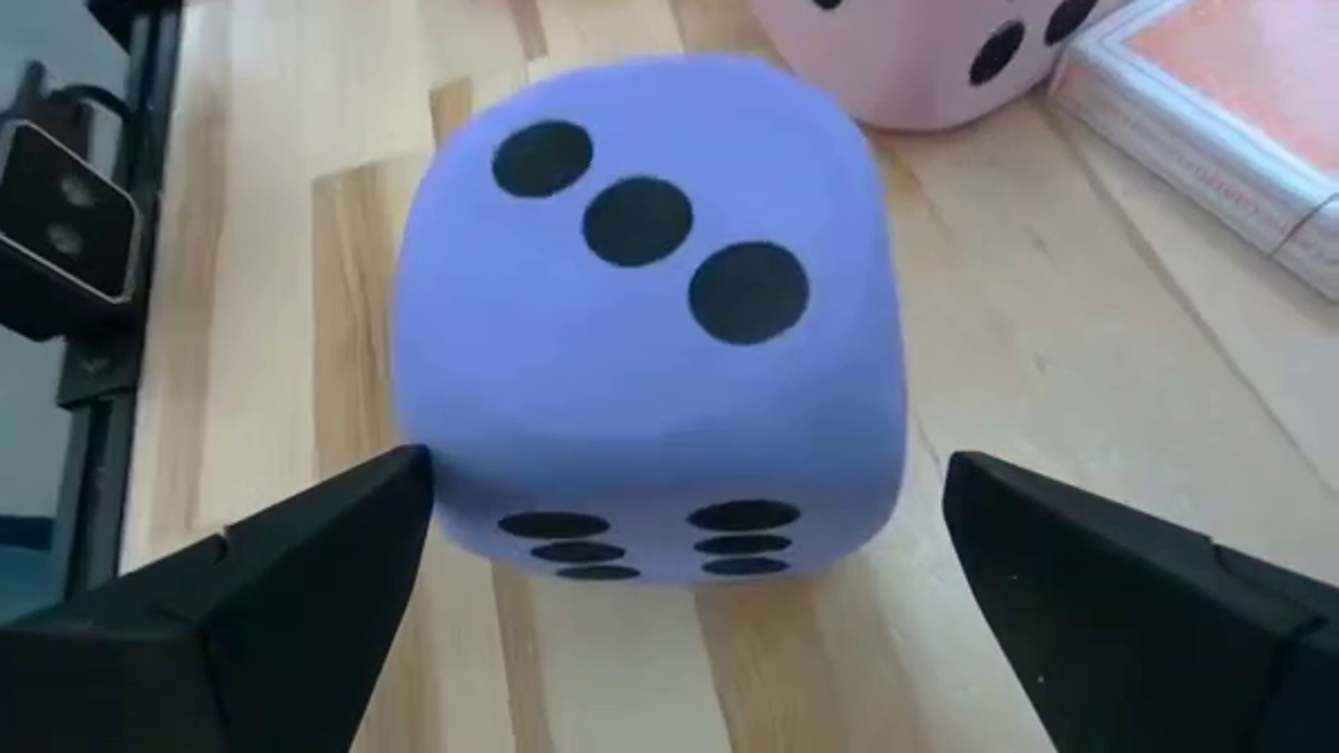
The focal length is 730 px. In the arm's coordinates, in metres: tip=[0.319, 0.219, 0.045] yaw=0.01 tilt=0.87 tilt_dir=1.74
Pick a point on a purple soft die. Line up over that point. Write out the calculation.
Purple soft die: pixel (647, 304)
Going straight down, the gripper lands at: (695, 477)
Gap right in the image ≈ -0.003 m
Gap up in the image ≈ 0.016 m
Image right, in the arm's axes = (cos(yaw), sin(yaw)) = (cos(0.01), sin(0.01)) = (1.000, 0.010)
Image up, in the arm's axes = (-sin(yaw), cos(yaw)) = (-0.010, 1.000)
Move = gap right × image right + gap up × image up = -0.003 × (1.000, 0.010) + 0.016 × (-0.010, 1.000) = (-0.003, 0.016) m
Target = tip + move = (0.319, 0.219) + (-0.003, 0.016) = (0.316, 0.235) m
Length of the move = √((-0.003)² + 0.016²) = 0.016 m
Lined up already (within 0.02 m)? 0.016 < 0.02, so yes
